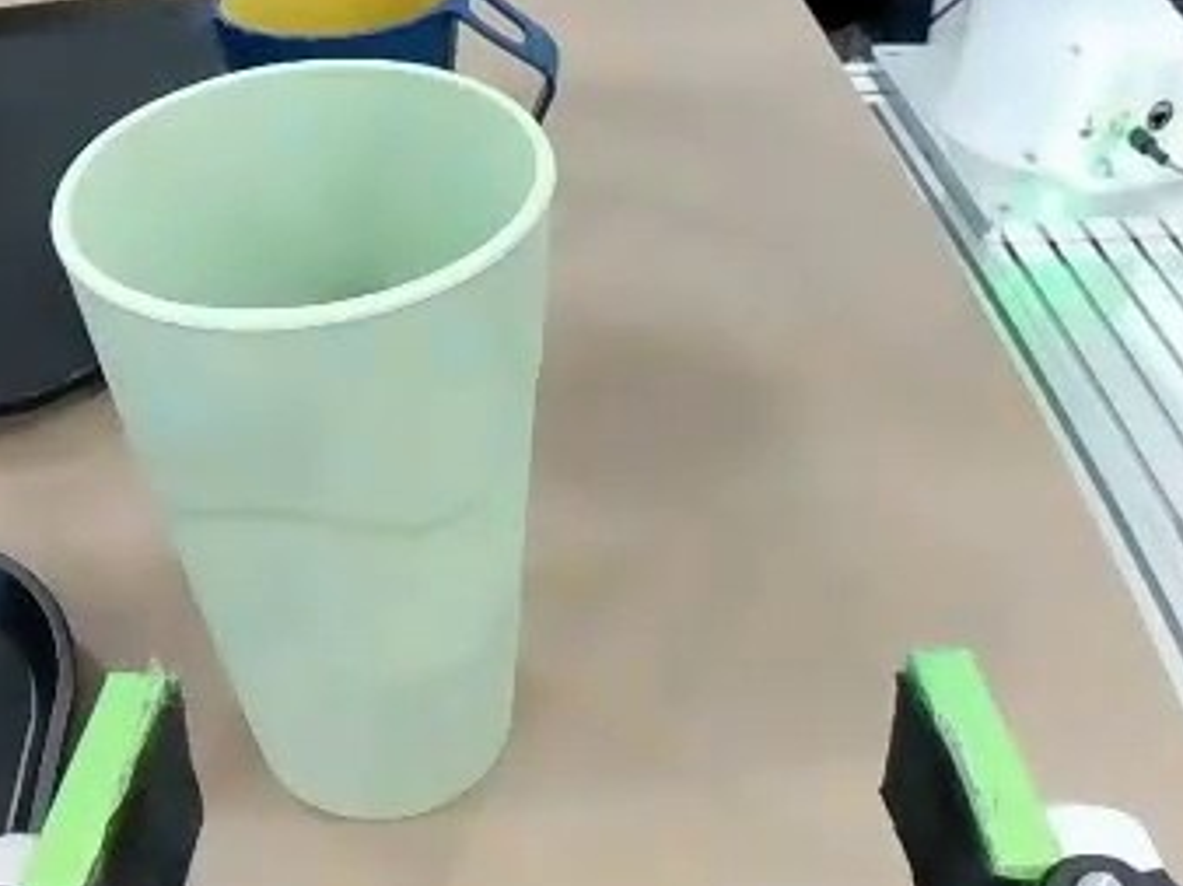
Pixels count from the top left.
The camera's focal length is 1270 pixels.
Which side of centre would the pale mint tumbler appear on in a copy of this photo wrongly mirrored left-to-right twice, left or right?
left
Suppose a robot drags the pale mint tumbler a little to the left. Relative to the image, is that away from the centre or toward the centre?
away from the centre
